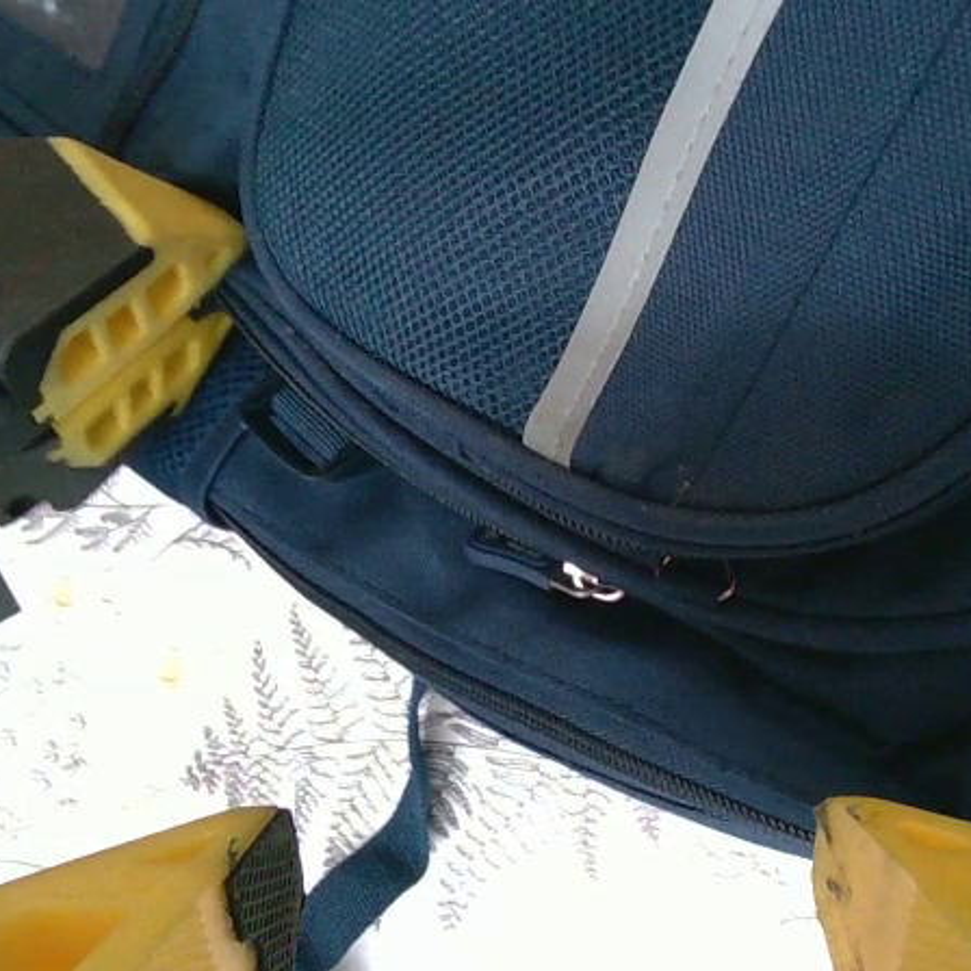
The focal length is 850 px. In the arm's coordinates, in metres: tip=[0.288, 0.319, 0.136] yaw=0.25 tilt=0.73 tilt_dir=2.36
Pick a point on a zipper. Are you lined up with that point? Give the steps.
Zipper: at (549, 731)
Going straight down, the gripper lands at: (705, 769)
Gap right in the picture ≈ -0.032 m
Gap up in the picture ≈ 0.006 m
Picture right, in the arm's axes = (cos(yaw), sin(yaw)) = (cos(0.25), sin(0.25)) = (0.969, 0.247)
Picture up, in the arm's axes = (-sin(yaw), cos(yaw)) = (-0.247, 0.969)
Move = gap right × picture right + gap up × picture up = -0.032 × (0.969, 0.247) + 0.006 × (-0.247, 0.969) = (-0.032, -0.002) m
New position = tip + move = (0.288, 0.319) + (-0.032, -0.002) = (0.256, 0.317) m
Distance to move = √((-0.032)² + (-0.002)²) = 0.032 m
Lined up (within 0.02 m)? 0.032 ≥ 0.02, so no
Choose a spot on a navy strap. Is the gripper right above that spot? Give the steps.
Navy strap: at (352, 898)
Going straight down, the gripper lands at: (705, 769)
Gap right in the picture ≈ -0.108 m
Gap up in the picture ≈ -0.042 m
Picture right, in the arm's axes = (cos(yaw), sin(yaw)) = (cos(0.25), sin(0.25)) = (0.969, 0.247)
Picture up, in the arm's axes = (-sin(yaw), cos(yaw)) = (-0.247, 0.969)
Move = gap right × picture right + gap up × picture up = -0.108 × (0.969, 0.247) + (-0.042) × (-0.247, 0.969) = (-0.094, -0.067) m
New position = tip + move = (0.288, 0.319) + (-0.094, -0.067) = (0.194, 0.252) m
Distance to move = √((-0.094)² + (-0.067)²) = 0.115 m
Lined up (within 0.02 m)? 0.115 ≥ 0.02, so no
